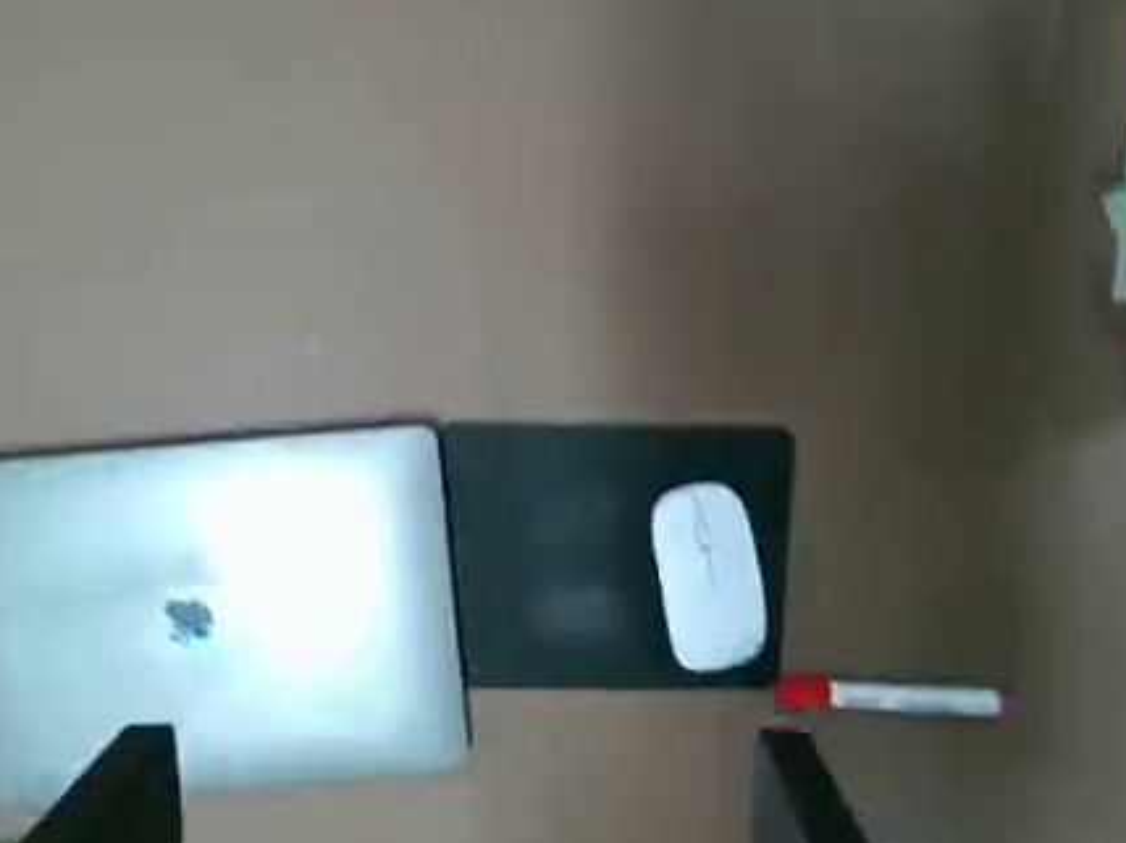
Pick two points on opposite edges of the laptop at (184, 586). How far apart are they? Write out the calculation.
Physical size: about 20.9 cm
Edge pixels: (173, 447), (202, 790)
Size in pixels = sqrt((202 - 173)^2 + (790 - 447)^2) = 344 px
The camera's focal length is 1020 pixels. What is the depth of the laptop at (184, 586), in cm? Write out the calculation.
Depth = focal length * physical size / size in pixels = 1020 * 20.9 / 344 = 62.0 cm
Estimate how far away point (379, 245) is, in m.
0.571
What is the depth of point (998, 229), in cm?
58.2
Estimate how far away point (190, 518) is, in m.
0.582
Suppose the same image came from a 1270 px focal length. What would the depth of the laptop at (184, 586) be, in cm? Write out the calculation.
Depth = focal length * physical size / size in pixels = 1270 * 20.9 / 344 = 77.2 cm
